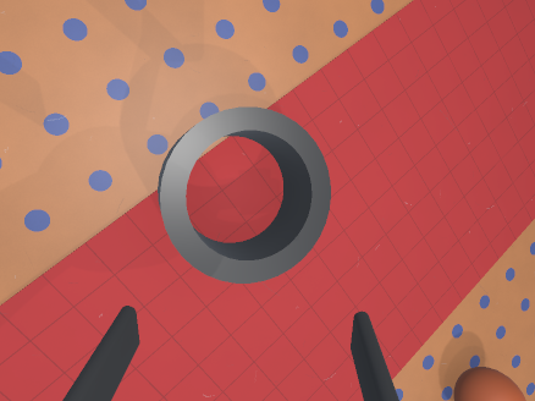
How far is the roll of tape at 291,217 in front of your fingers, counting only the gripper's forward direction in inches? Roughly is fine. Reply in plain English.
Approx. 4 in.
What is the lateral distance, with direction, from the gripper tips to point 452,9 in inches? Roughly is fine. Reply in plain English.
Should be 7 in right.
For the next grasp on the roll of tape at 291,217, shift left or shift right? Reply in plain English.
The answer is right.
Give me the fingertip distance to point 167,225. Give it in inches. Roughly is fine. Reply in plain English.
approx 3 in
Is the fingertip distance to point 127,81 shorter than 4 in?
no
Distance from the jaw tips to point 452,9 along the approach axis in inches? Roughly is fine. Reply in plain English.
9 in along the approach axis.
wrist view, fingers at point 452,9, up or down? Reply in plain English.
Up in the wrist-cam view.
